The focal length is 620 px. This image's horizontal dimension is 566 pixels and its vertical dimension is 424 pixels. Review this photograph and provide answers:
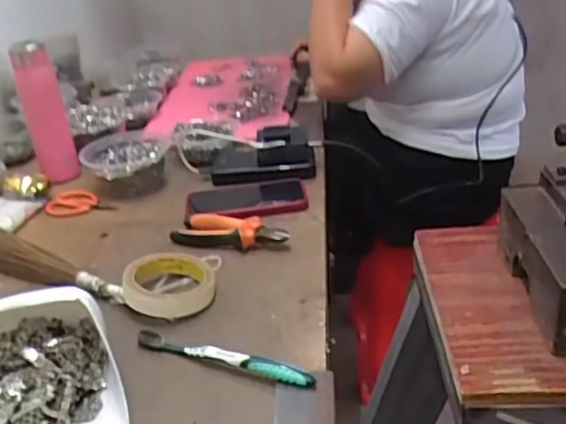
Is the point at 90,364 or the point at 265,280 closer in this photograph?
the point at 90,364

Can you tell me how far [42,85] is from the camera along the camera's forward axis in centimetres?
93.1

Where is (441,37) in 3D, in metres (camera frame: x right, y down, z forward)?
(0.279, -0.308, 1.105)

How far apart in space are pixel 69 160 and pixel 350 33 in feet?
1.661

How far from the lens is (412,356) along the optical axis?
88.4 cm

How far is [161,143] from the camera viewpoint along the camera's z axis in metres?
1.018

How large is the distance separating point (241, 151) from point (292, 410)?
539mm

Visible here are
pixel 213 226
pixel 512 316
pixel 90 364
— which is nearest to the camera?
pixel 90 364

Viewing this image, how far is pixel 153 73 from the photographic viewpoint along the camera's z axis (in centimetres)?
129.2

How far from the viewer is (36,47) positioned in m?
0.911

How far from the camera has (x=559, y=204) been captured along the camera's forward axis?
672 millimetres

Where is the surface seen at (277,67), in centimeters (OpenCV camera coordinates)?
(-1.4, -34.2, 145.9)

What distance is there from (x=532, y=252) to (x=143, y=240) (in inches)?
18.49

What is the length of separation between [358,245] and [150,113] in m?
0.557

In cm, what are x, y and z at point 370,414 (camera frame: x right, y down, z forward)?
(13.8, 32.1, 98.5)

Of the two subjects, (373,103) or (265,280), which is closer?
(265,280)

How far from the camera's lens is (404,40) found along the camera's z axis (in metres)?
1.084

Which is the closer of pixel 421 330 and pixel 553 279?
pixel 553 279

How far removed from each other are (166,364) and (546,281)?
0.367 meters

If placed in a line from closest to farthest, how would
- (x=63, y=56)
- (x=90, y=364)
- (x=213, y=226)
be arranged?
(x=90, y=364), (x=213, y=226), (x=63, y=56)

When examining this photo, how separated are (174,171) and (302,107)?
41.3cm

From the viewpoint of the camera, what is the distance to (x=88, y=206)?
902 millimetres

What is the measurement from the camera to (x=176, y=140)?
100.0 cm
